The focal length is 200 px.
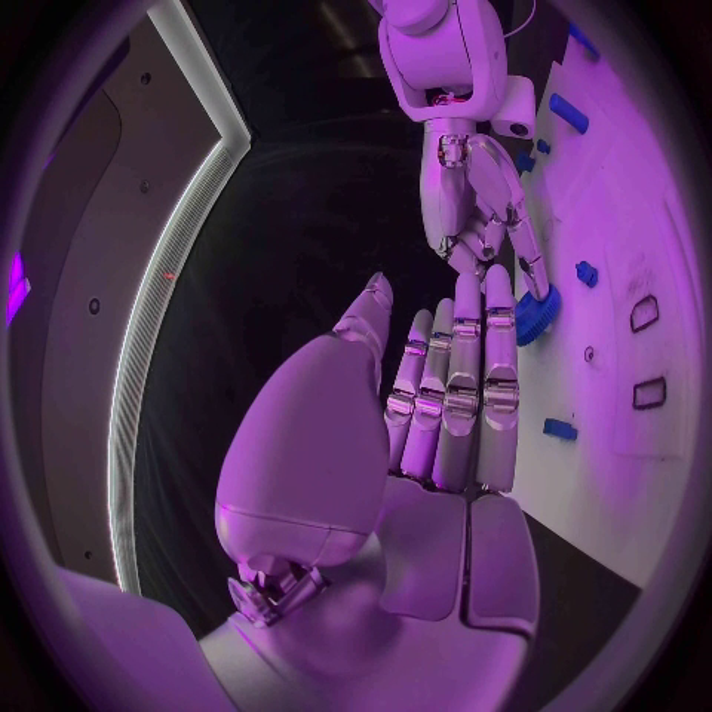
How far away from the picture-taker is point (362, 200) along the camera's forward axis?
683 mm

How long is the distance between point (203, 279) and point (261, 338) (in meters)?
0.58

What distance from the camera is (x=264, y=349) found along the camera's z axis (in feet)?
2.18

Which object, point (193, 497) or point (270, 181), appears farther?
point (270, 181)

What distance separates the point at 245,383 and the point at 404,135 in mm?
1095

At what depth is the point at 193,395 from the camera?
2.359 ft

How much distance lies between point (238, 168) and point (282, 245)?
967mm

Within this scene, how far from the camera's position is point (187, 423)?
697 mm

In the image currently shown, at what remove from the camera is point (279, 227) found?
770 mm

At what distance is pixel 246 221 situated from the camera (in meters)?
0.86

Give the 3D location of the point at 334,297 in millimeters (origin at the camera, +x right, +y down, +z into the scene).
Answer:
(-77, -149, 630)

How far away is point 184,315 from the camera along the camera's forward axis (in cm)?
85.3

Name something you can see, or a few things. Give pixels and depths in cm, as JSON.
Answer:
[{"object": "gear", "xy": [537, 315], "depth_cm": 15.0}]

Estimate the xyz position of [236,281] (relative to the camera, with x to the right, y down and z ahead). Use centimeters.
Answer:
(-54.3, -26.7, 78.0)

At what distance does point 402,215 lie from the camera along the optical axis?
0.63 meters

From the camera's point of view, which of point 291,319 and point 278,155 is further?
point 278,155

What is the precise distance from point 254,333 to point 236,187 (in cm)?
93.8
